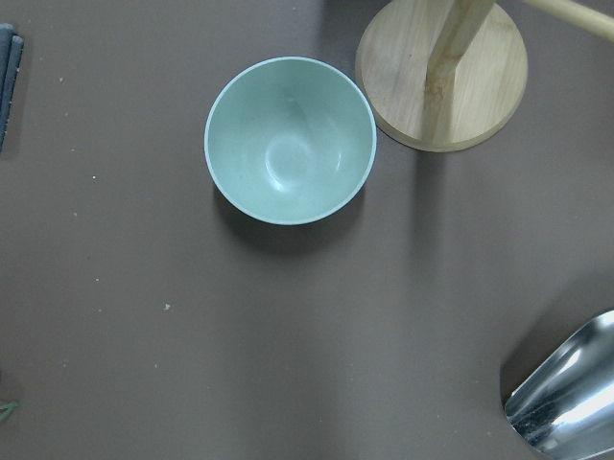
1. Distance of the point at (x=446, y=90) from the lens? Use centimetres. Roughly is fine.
39 cm or so.
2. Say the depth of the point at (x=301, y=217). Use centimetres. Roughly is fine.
It's about 35 cm away.
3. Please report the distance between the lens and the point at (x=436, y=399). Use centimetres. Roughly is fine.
37 cm or so.
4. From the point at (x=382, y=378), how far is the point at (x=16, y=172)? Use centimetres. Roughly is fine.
approx 38 cm
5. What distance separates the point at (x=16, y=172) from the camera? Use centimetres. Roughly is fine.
I'd say 41 cm.
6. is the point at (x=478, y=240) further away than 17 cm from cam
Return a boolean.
true
